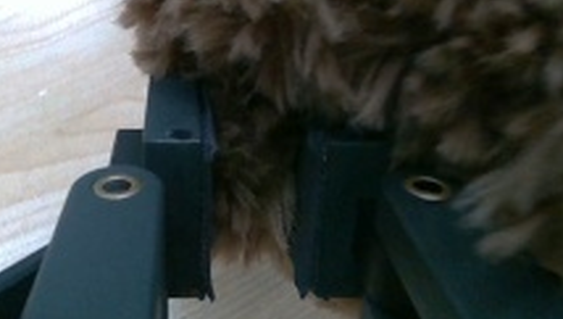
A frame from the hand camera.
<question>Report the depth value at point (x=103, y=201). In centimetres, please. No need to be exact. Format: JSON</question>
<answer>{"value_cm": 7}</answer>
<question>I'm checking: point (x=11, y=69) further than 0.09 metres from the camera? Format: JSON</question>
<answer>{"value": true}</answer>
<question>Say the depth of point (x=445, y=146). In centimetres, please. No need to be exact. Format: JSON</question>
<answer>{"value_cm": 8}</answer>
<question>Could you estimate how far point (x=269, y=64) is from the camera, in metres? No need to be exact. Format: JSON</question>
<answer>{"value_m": 0.09}</answer>
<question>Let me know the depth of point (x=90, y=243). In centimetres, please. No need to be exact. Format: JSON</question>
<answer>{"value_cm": 6}</answer>
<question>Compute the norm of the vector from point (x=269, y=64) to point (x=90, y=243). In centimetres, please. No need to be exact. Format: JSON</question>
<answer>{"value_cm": 4}</answer>
